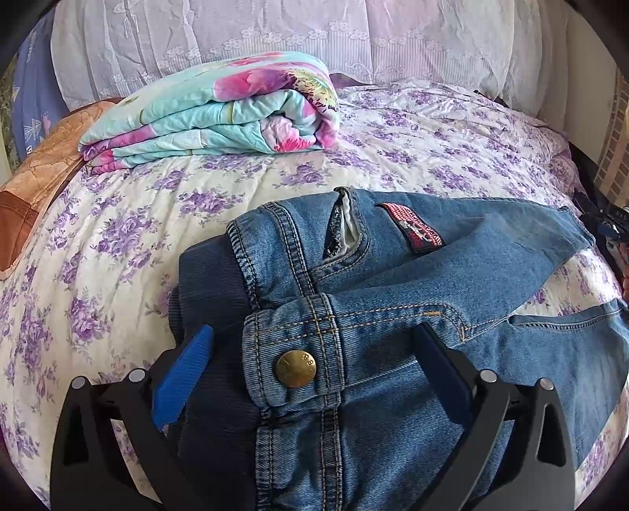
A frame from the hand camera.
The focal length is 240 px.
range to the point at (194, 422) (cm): 8.2
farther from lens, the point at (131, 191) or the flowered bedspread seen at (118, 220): point at (131, 191)
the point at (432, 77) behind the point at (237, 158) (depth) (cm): 20.1
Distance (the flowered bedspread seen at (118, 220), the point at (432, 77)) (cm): 77.3
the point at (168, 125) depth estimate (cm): 25.2
